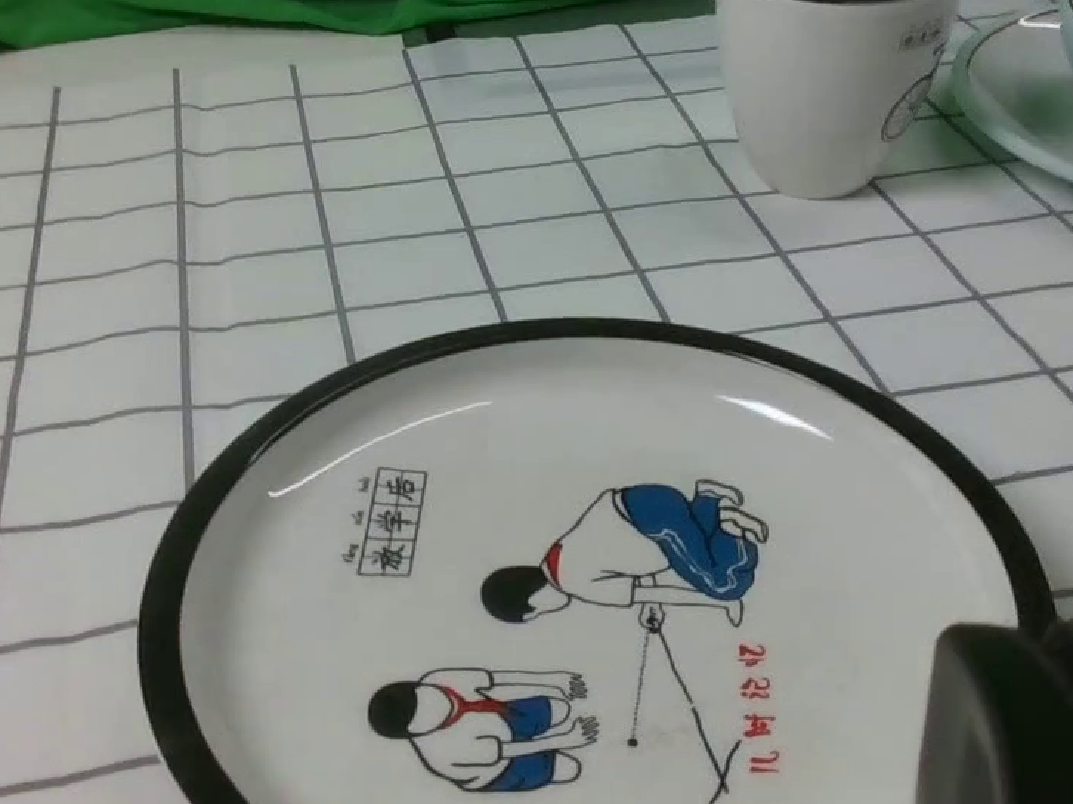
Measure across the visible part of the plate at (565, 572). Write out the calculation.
Real size ≈ 19.7 cm
Edges: (142, 610), (1053, 610)
Size in pixels = 1053 - 142 = 911 px
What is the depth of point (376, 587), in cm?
31.6
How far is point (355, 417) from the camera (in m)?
0.35
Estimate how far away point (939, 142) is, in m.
0.52
